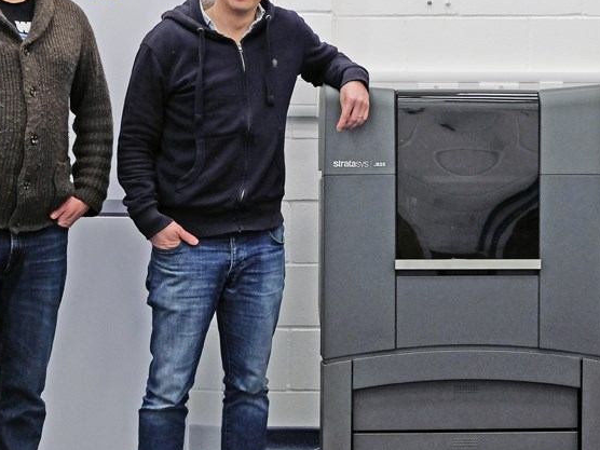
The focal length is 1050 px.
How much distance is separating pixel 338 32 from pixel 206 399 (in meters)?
1.20

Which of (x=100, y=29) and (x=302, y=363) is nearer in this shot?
(x=100, y=29)

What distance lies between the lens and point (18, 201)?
2.16 meters

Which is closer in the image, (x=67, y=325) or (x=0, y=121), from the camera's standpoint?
(x=0, y=121)

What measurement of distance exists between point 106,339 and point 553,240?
1.14 meters

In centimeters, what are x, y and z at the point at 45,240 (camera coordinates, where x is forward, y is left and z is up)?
(224, 52, -3)

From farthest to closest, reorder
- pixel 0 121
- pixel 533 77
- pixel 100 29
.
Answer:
pixel 533 77
pixel 100 29
pixel 0 121

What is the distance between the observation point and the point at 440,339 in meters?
2.42

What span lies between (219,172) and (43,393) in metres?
0.82

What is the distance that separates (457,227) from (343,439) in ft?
1.84

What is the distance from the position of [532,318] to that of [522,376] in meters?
0.14

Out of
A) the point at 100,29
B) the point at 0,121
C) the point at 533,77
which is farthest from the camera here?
the point at 533,77

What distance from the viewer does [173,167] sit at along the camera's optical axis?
2302 mm

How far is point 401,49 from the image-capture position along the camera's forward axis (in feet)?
10.7

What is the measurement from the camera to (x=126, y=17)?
2.70 meters

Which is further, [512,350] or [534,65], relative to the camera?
[534,65]

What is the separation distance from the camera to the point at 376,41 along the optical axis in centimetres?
328

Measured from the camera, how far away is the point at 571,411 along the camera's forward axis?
7.98 feet

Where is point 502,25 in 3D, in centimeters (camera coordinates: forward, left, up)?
(323, -63, 63)

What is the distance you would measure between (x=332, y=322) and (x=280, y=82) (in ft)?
1.85

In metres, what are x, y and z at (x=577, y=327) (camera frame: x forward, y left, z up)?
(2.41, -0.65, -0.24)

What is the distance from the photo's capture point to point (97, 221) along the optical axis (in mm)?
2711

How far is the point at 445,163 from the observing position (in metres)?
2.40
